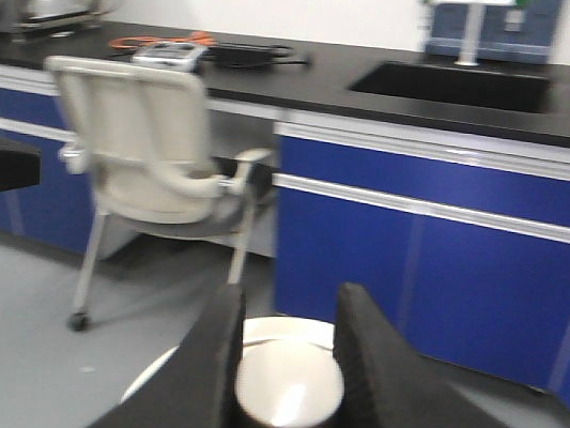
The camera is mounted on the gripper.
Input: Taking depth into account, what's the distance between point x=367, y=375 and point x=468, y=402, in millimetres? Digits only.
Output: 17
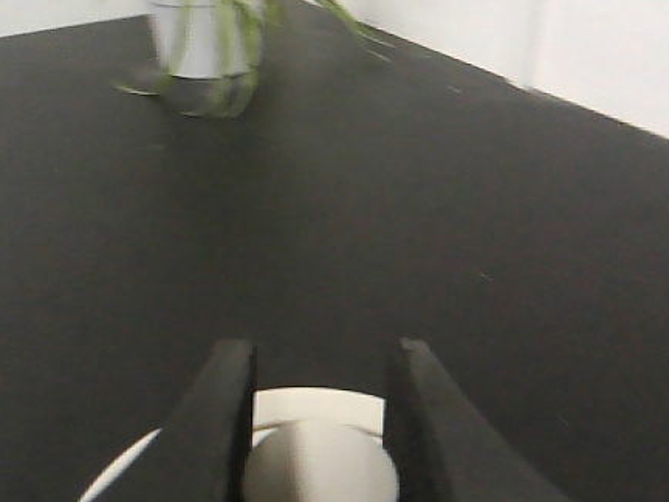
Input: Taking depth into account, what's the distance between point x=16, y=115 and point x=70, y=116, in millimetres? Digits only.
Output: 77
